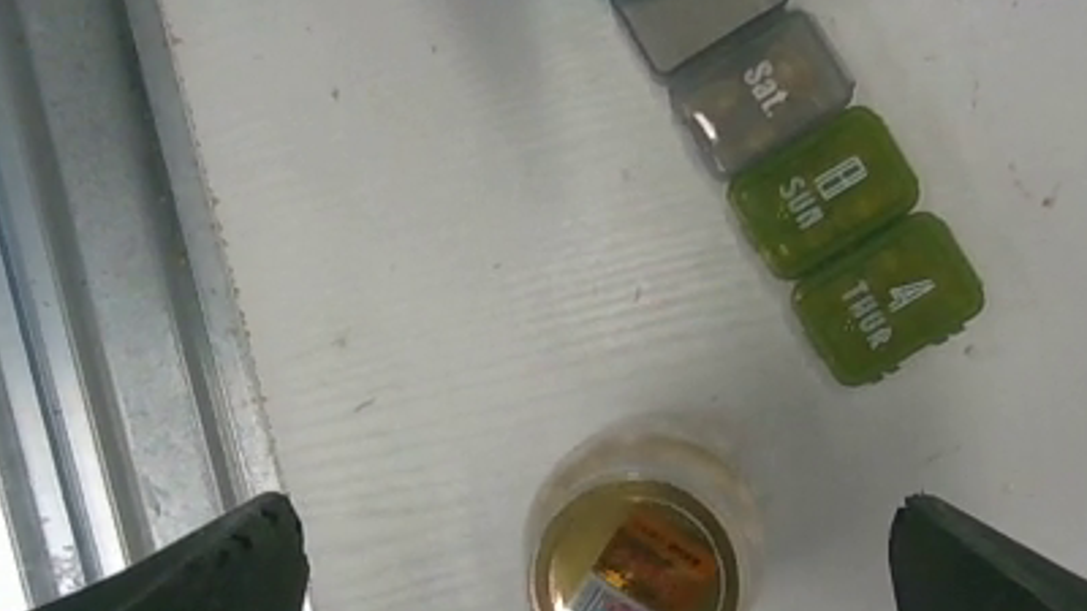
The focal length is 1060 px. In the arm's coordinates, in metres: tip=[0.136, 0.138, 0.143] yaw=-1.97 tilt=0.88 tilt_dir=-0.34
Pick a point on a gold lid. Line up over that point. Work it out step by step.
Gold lid: at (634, 587)
Where the gripper would land: (617, 495)
Error right in the image ≈ 0.003 m
Error up in the image ≈ -0.016 m
Image right, in the arm's axes = (cos(yaw), sin(yaw)) = (cos(-1.97), sin(-1.97)) = (-0.389, -0.921)
Image up, in the arm's axes = (-sin(yaw), cos(yaw)) = (0.921, -0.389)
Move = error right · image right + error up · image up = 0.003 · (-0.389, -0.921) + (-0.016) · (0.921, -0.389) = (-0.016, 0.003) m
Target = tip + move = (0.136, 0.138) + (-0.016, 0.003) = (0.120, 0.141) m
Length of the move = √((-0.016)² + 0.003²) = 0.016 m
Lined up to begin with (within 0.02 m)? 0.016 < 0.02, so yes
